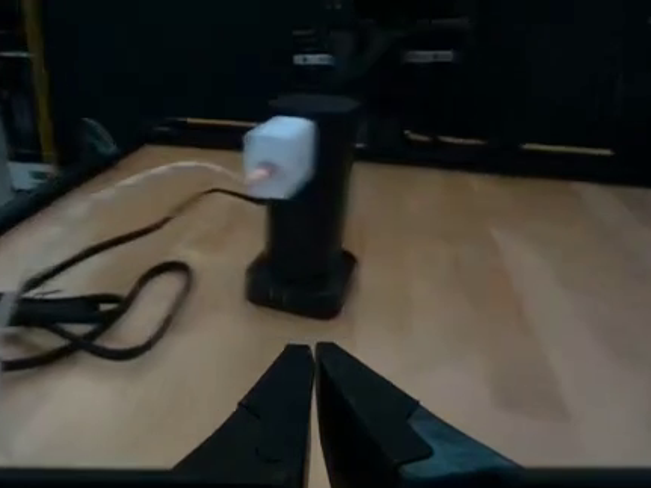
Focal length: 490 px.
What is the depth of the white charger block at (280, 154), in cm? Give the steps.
Actual span: about 5.0 cm
Edges: (280, 117), (280, 198)
Span in the image = 198 - 117 = 81 px
Distance from the camera = focal length * actual span / span in the image = 490 * 5.0 / 81 = 30.2 cm
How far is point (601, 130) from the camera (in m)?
0.874
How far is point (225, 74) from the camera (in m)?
1.248
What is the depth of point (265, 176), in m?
0.290
